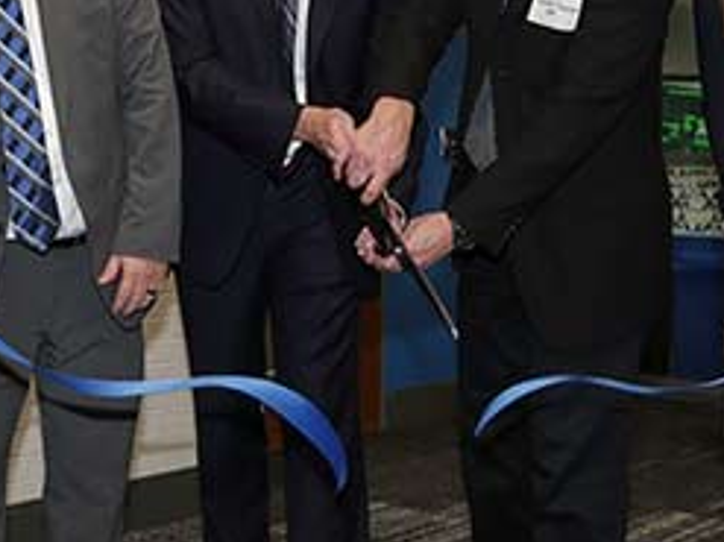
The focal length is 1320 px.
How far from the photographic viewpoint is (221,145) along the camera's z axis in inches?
95.8

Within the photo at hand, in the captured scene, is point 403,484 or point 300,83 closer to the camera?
point 300,83

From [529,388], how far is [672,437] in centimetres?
374

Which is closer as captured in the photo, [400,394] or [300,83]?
[300,83]

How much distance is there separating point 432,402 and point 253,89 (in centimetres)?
388

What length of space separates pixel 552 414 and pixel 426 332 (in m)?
3.90

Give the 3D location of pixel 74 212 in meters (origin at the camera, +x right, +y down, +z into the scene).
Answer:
(-0.49, -0.10, 2.22)

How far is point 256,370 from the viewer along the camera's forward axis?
8.32ft

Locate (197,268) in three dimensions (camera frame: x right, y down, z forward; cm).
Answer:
(-31, -1, 247)

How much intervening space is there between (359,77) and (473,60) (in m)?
0.25

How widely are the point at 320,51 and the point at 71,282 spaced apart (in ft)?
2.06

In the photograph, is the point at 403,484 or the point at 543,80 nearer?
the point at 543,80

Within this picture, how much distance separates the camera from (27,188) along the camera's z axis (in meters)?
2.19

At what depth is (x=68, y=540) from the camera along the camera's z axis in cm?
233

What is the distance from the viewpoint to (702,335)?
7.11 metres

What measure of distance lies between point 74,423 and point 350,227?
61 centimetres

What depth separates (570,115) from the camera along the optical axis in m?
2.16

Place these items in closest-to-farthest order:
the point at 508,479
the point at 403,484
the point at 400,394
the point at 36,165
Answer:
the point at 36,165 → the point at 508,479 → the point at 403,484 → the point at 400,394

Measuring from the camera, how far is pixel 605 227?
2.22 metres

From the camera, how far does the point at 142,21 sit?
229 cm

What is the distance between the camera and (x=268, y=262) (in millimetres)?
2454

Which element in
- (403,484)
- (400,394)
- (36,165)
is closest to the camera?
(36,165)

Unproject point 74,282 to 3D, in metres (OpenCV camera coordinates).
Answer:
(-0.49, 0.02, 2.25)
